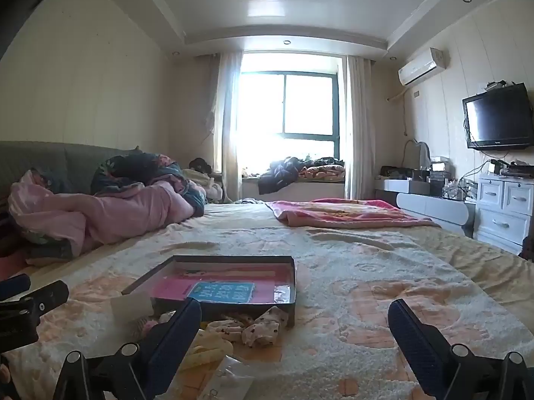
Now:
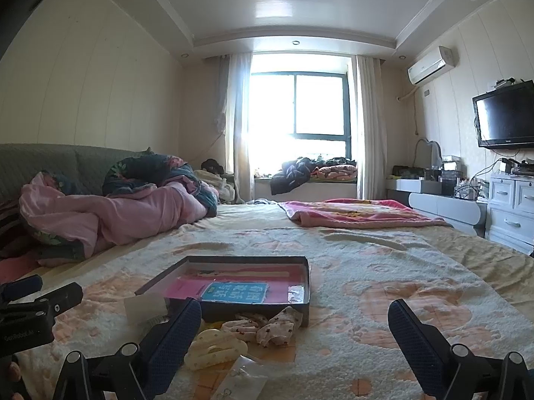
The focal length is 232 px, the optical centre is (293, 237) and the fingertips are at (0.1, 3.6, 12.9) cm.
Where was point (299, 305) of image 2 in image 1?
[285, 305]
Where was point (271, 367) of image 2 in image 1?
[257, 368]
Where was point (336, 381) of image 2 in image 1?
[323, 382]
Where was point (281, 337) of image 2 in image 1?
[266, 337]
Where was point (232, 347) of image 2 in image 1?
[218, 347]
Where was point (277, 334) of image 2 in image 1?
[262, 334]
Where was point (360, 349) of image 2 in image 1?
[346, 349]
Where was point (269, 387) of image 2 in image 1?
[255, 387]
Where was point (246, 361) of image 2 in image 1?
[232, 362]
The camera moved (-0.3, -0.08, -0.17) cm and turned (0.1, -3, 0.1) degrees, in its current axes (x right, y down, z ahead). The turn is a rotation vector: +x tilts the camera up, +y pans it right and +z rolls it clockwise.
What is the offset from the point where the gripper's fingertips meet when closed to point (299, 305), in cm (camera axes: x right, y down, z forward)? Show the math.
Same point in image 1: (285, 305)
Lens distortion: small
With the camera's turn undone = (285, 305) rotated by (-0.1, 3, -0.1) degrees = (297, 305)
Shift in x = 297 - 299 = -2 px, too small to triangulate
Estimated depth: about 31.2 cm
Right of the camera: about 0.8 cm
Down from the camera: about 9.5 cm
Offset = (right, down, depth) - fingertips = (0.8, 9.5, 31.2) - (0.1, 3.6, 12.9) = (0.7, 5.9, 18.3) cm
Is that point where the fingertips would close? no
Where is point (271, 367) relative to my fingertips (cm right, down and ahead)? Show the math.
Same point in image 1: (257, 368)
Lens distortion: too large to triangulate
Estimated depth: about 22.5 cm
Right of the camera: about -2.5 cm
Down from the camera: about 14.4 cm
Offset = (right, down, depth) - fingertips = (-2.5, 14.4, 22.5) - (0.1, 3.6, 12.9) = (-2.6, 10.8, 9.6) cm
Is that point where the fingertips would close? no
